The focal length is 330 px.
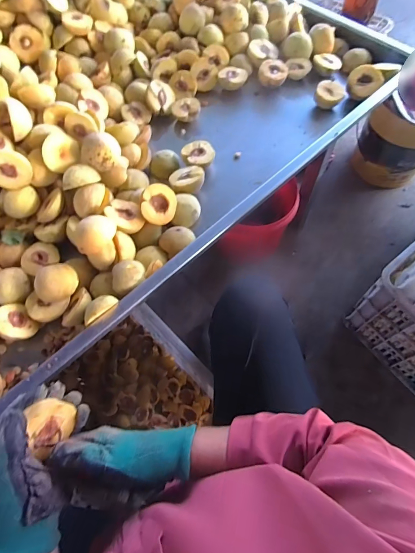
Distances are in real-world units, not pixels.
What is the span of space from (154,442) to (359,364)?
0.721m

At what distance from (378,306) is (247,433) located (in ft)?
1.840

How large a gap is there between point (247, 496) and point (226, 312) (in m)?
0.283

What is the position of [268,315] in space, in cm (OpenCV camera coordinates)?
(9.2, 5.9, 49.9)

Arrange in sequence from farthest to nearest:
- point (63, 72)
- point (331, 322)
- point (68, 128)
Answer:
point (331, 322)
point (63, 72)
point (68, 128)

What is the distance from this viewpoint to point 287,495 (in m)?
0.262

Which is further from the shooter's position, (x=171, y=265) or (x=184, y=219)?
(x=184, y=219)

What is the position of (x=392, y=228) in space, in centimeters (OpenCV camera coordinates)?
(62.1, -16.0, 111.1)

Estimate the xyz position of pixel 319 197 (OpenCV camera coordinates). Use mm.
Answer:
(392, -276, 1158)

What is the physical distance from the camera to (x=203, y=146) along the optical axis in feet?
2.260

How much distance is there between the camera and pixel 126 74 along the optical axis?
2.578ft

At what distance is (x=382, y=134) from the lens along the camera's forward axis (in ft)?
3.552

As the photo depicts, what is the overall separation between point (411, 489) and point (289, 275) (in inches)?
31.48

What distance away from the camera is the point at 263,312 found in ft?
1.650

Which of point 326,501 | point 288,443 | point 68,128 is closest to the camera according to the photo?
point 326,501

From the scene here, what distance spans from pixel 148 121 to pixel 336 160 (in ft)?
2.745

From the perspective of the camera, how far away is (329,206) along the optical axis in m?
1.139

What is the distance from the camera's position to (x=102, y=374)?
2.602ft

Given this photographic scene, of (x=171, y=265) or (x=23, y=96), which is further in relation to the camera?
(x=23, y=96)

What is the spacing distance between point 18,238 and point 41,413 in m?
0.359

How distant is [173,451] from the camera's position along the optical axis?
0.366 m

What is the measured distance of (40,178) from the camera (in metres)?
0.591

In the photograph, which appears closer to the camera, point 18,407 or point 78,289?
point 18,407
